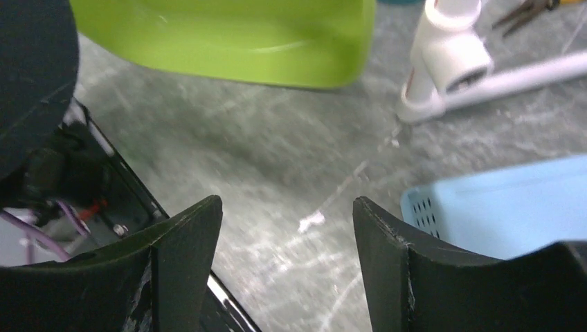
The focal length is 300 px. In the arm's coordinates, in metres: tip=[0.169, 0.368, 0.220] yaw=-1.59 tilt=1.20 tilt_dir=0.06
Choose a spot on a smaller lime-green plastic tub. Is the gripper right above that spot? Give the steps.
Smaller lime-green plastic tub: pixel (221, 50)
Spot straight below the gripper: (330, 236)
Offset right in the picture ≈ -0.133 m
Offset up in the picture ≈ 0.240 m
Picture right, in the arm's axes = (cos(yaw), sin(yaw)) = (cos(-1.59), sin(-1.59)) = (-0.019, -1.000)
Picture up, in the arm's axes = (-sin(yaw), cos(yaw)) = (1.000, -0.019)
Move = offset right * picture right + offset up * picture up = -0.133 * (-0.019, -1.000) + 0.240 * (1.000, -0.019) = (0.243, 0.128) m
Goal = tip + move = (0.169, 0.368) + (0.243, 0.128) = (0.412, 0.496) m
Distance to move = sqrt(0.243^2 + 0.128^2) = 0.275 m
Lined up (within 0.02 m)? 0.275 >= 0.02, so no
